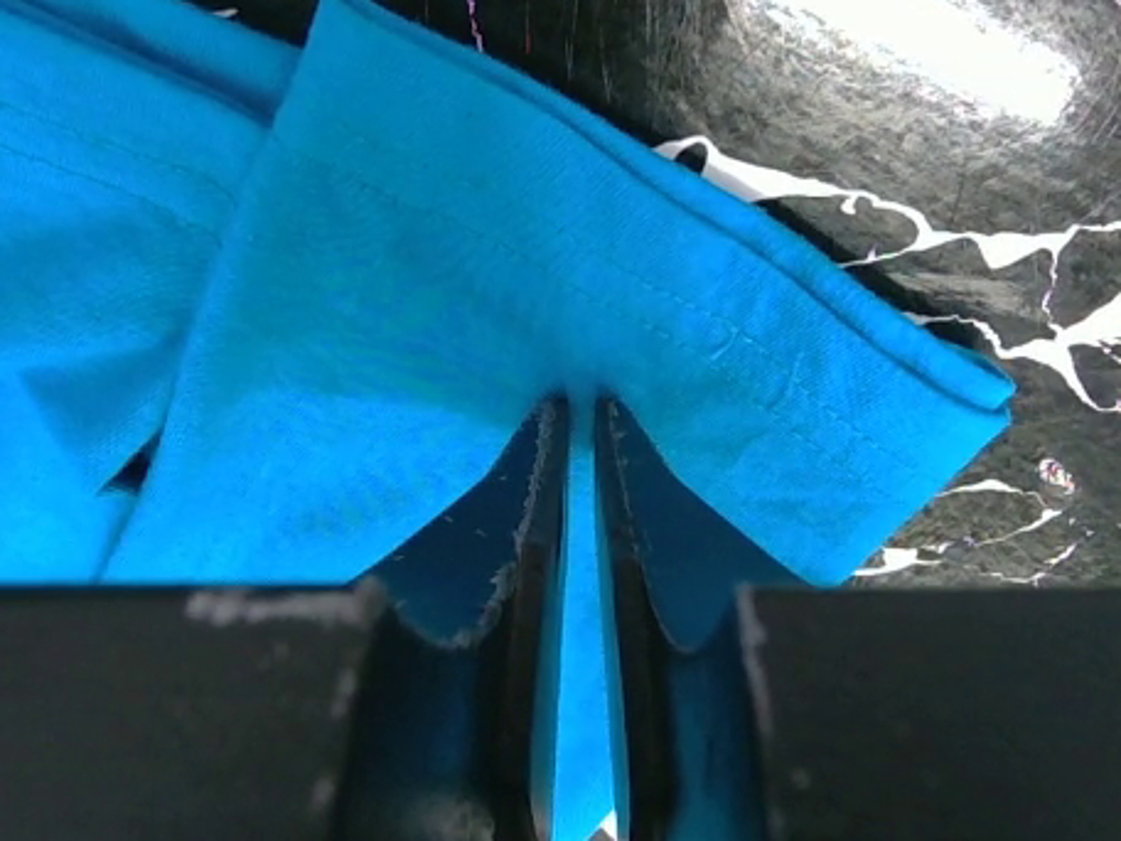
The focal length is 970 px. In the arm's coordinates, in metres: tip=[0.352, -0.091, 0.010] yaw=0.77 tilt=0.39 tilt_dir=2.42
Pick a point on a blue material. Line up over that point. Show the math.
Blue material: at (70, 252)
Going straight down, the gripper lands at: (579, 411)
Gap right in the image ≈ -0.075 m
Gap up in the image ≈ 0.028 m
Image right, in the arm's axes = (cos(yaw), sin(yaw)) = (cos(0.77), sin(0.77)) = (0.718, 0.696)
Image up, in the arm's axes = (-sin(yaw), cos(yaw)) = (-0.696, 0.718)
Move = gap right * image right + gap up * image up = -0.075 * (0.718, 0.696) + 0.028 * (-0.696, 0.718) = (-0.073, -0.032) m
New position = tip + move = (0.352, -0.091) + (-0.073, -0.032) = (0.279, -0.123) m
Distance to move = sqrt((-0.073)^2 + (-0.032)^2) = 0.080 m
Lined up already (within 0.02 m)? 0.080 >= 0.02, so no
